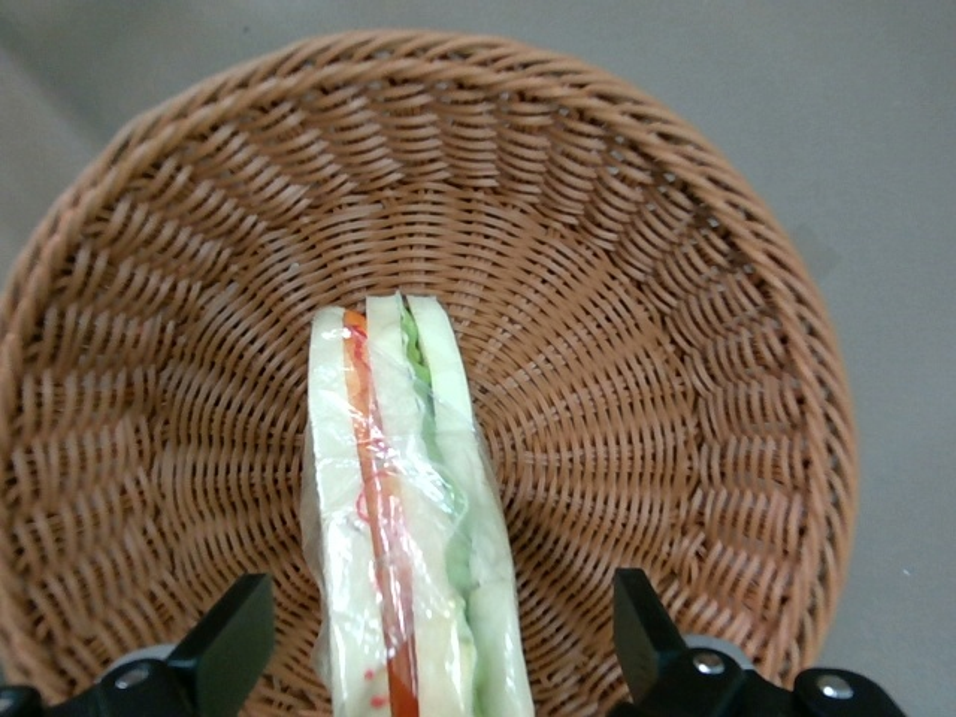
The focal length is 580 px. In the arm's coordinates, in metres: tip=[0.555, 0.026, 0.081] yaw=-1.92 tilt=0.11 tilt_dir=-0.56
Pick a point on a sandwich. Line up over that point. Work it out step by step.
Sandwich: at (411, 523)
Going straight down, the gripper lands at: (439, 552)
Offset right in the picture ≈ -0.006 m
Offset up in the picture ≈ 0.012 m
Picture right, in the arm's axes = (cos(yaw), sin(yaw)) = (cos(-1.92), sin(-1.92)) = (-0.342, -0.940)
Picture up, in the arm's axes = (-sin(yaw), cos(yaw)) = (0.940, -0.342)
Move = offset right × picture right + offset up × picture up = -0.006 × (-0.342, -0.940) + 0.012 × (0.940, -0.342) = (0.013, 0.002) m
Goal = tip + move = (0.555, 0.026) + (0.013, 0.002) = (0.568, 0.028) m
Distance to move = √(0.013² + 0.002²) = 0.013 m
Lined up before the move (within 0.02 m)? 0.013 < 0.02, so yes
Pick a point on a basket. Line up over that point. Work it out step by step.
Basket: at (672, 298)
Going straight down, the gripper lands at: (439, 552)
Offset right in the picture ≈ 0.090 m
Offset up in the picture ≈ 0.075 m
Picture right, in the arm's axes = (cos(yaw), sin(yaw)) = (cos(-1.92), sin(-1.92)) = (-0.342, -0.940)
Picture up, in the arm's axes = (-sin(yaw), cos(yaw)) = (0.940, -0.342)
Move = offset right × picture right + offset up × picture up = 0.090 × (-0.342, -0.940) + 0.075 × (0.940, -0.342) = (0.040, -0.110) m
Goal = tip + move = (0.555, 0.026) + (0.040, -0.110) = (0.595, -0.084) m
Distance to move = √(0.040² + (-0.110)²) = 0.117 m
Lined up before the move (within 0.02 m)? 0.117 ≥ 0.02, so no
